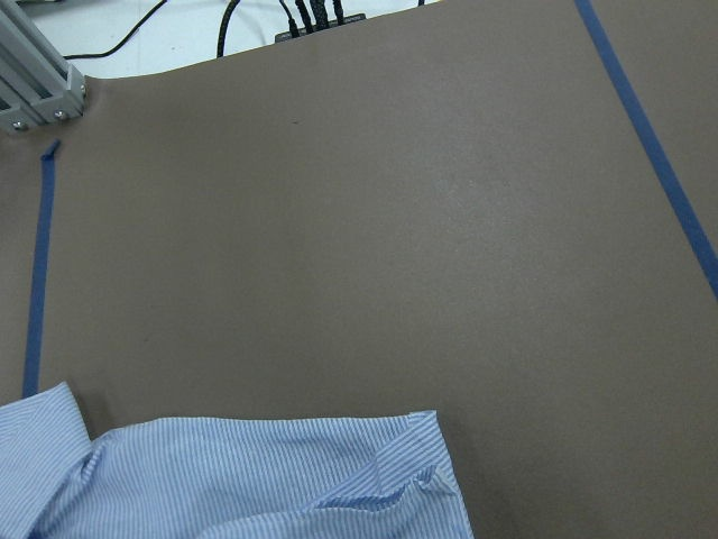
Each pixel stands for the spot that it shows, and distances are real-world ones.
**How far apart, point to point, are the point at (38,181) and the point at (5,120)?**
5.1 cm.

**How far into the scene is the point at (323,293), counting from the camera?**
30.8 cm.

**Please report the distance between the lens and the point at (5,120).**
37.7 cm.

**distance from camera to the point at (265,522)?**
24.8 cm.

**what is distance of the point at (58,265) to the camera**
34.5 cm.

**Could you check if the point at (196,200) is closer to the camera than 80 cm?**
Yes.

**what depth is the point at (38,181) at**
37.6 cm.

